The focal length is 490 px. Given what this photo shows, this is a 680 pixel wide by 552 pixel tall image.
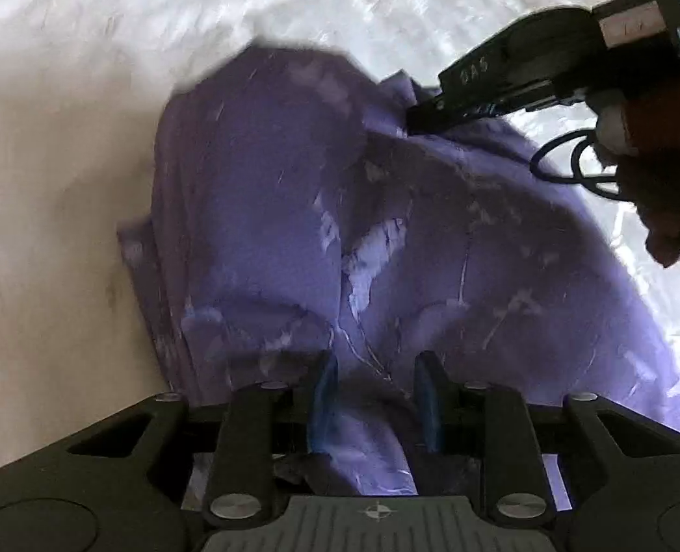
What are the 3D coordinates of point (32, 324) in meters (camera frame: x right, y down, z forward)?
(-0.136, 0.022, 0.184)

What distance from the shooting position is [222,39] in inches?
12.19

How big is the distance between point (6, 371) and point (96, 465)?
5.68 inches

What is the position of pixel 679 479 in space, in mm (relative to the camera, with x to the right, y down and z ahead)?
(52, 33, 57)

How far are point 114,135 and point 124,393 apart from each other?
0.146 meters

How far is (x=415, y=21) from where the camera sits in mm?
384

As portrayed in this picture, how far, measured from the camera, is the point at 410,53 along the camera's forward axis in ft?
1.134

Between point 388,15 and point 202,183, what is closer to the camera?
point 202,183

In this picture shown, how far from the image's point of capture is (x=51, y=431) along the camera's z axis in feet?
0.537

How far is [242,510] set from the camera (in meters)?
0.063

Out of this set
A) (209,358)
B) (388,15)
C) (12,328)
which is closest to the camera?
(209,358)

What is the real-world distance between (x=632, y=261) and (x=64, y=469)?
0.348 m

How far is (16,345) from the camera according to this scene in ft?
0.581

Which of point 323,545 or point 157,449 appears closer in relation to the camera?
point 323,545

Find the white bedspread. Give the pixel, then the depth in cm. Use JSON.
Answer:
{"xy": [56, 34], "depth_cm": 27.8}

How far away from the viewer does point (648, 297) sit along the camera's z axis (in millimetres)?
288

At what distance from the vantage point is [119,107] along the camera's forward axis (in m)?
0.253

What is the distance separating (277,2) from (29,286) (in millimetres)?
295
